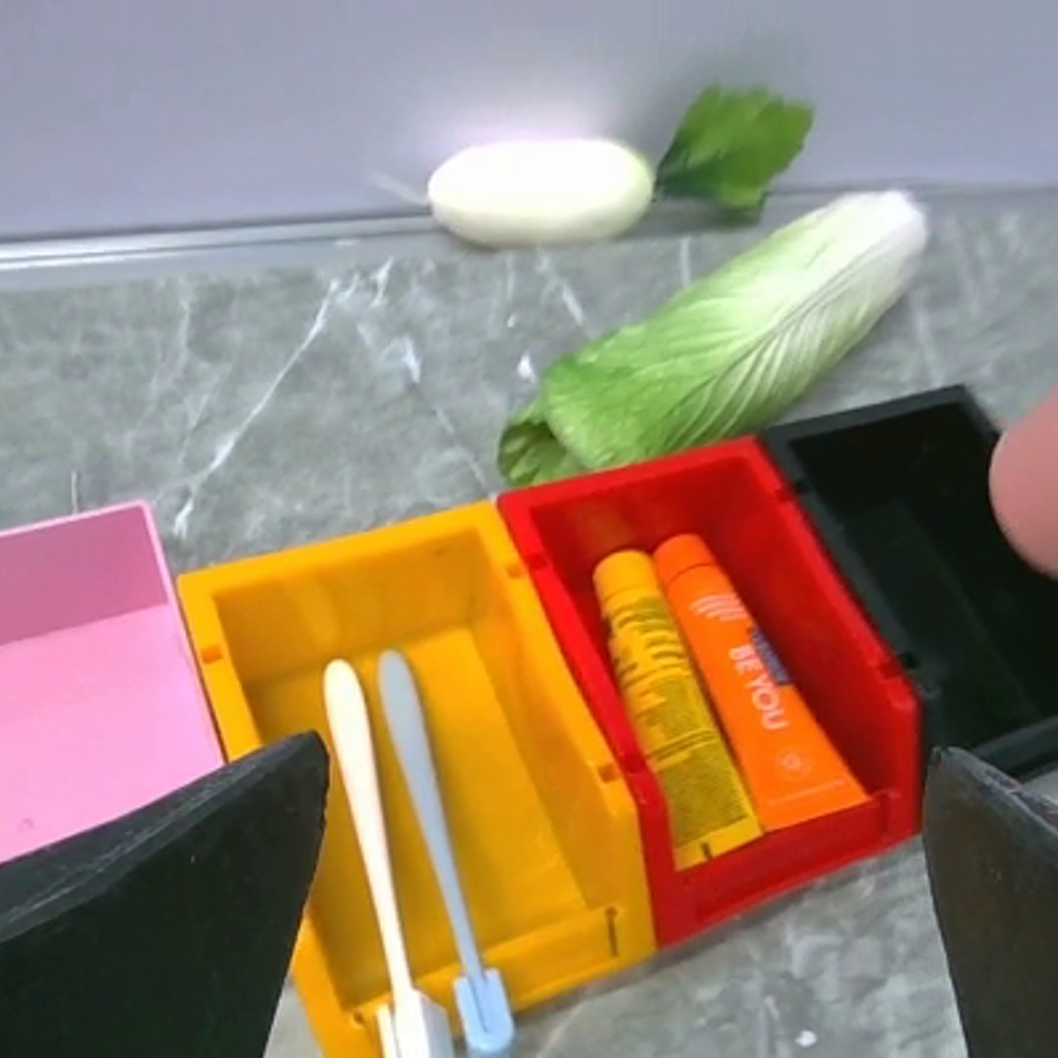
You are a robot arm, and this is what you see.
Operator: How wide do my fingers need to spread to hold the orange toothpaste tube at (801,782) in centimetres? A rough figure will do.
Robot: around 3 centimetres
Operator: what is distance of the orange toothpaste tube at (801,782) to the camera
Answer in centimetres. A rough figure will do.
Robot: around 42 centimetres
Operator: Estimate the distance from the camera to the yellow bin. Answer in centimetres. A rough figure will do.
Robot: around 43 centimetres
